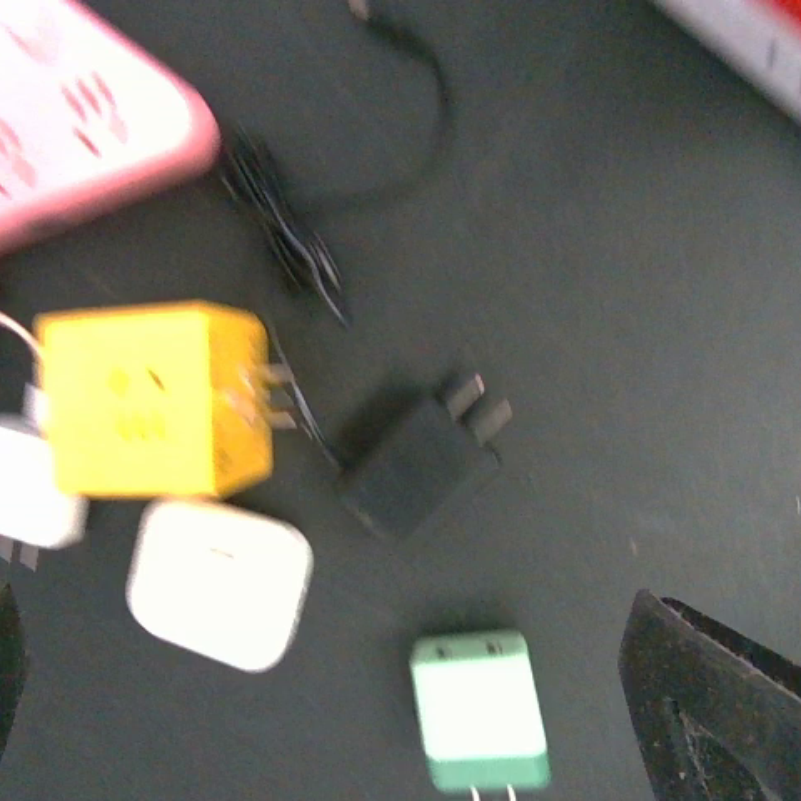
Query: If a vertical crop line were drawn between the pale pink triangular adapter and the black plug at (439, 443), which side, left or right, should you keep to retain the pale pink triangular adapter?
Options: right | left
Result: left
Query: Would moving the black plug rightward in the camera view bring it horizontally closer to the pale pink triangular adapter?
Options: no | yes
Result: no
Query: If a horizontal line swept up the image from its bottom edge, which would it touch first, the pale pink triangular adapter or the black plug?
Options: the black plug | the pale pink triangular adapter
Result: the black plug
